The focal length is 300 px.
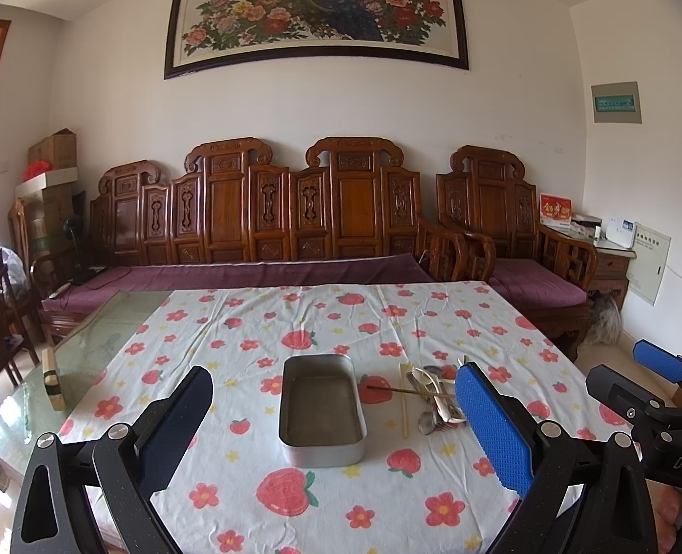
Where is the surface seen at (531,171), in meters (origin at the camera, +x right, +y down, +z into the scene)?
(1.237, -0.685, 1.577)

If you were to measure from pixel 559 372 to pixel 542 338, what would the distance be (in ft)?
0.480

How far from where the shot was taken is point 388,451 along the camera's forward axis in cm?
39.2

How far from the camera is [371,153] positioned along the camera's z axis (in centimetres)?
150.5

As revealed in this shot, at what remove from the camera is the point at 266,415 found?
1.499ft

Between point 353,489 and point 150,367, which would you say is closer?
point 353,489

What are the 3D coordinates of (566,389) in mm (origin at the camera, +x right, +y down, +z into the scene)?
(473, 229, 463)

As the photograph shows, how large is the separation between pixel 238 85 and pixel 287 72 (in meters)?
0.289

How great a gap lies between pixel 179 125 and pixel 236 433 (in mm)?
1708

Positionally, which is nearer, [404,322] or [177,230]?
[404,322]

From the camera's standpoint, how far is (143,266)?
4.902 feet

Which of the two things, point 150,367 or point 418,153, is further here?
point 418,153

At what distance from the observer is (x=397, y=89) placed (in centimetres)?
142.1

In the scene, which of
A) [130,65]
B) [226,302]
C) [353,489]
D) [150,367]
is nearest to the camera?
[353,489]

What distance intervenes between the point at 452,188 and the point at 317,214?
770 millimetres

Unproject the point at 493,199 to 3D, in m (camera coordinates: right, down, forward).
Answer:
(0.897, -0.456, 1.564)

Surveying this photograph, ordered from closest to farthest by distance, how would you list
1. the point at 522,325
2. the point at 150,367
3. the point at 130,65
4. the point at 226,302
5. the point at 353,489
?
1. the point at 353,489
2. the point at 150,367
3. the point at 522,325
4. the point at 226,302
5. the point at 130,65

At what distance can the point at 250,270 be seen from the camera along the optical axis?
4.620 feet

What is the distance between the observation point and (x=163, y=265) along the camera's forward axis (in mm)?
1517

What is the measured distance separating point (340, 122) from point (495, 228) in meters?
1.065

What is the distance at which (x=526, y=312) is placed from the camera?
1072 millimetres

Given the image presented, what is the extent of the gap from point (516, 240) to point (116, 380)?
6.400 feet

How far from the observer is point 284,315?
78.6cm
